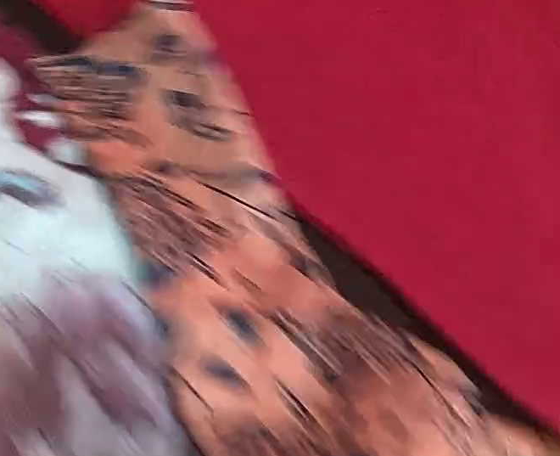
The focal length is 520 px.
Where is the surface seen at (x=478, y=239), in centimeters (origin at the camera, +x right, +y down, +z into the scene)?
(13.5, 0.5, 34.2)

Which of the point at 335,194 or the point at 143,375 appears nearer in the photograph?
the point at 143,375

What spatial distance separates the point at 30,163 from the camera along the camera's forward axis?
0.788 feet

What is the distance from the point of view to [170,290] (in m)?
0.23

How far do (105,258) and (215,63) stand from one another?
6.43 inches

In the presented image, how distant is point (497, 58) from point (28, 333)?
1.102 feet

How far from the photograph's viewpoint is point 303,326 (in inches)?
10.36

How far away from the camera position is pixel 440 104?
340mm

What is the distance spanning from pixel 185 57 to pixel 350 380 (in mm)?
219

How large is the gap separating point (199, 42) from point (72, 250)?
0.17m

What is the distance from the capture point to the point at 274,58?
336 millimetres

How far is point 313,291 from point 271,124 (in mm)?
115

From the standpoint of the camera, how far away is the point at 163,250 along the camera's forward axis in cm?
24.5

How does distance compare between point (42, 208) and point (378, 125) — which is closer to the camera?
point (42, 208)

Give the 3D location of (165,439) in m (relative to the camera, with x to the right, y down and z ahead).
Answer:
(-0.045, 0.077, 0.183)

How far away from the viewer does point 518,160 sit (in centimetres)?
34.1

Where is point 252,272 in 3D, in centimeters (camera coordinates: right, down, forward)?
(-1.5, 2.3, 28.1)

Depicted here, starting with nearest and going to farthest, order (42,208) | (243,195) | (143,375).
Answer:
(143,375) → (42,208) → (243,195)

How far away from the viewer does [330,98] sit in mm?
338

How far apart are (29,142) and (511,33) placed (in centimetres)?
32.2

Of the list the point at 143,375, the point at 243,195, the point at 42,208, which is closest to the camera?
the point at 143,375

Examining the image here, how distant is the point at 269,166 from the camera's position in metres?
0.33

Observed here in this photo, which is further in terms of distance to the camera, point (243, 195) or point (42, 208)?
point (243, 195)
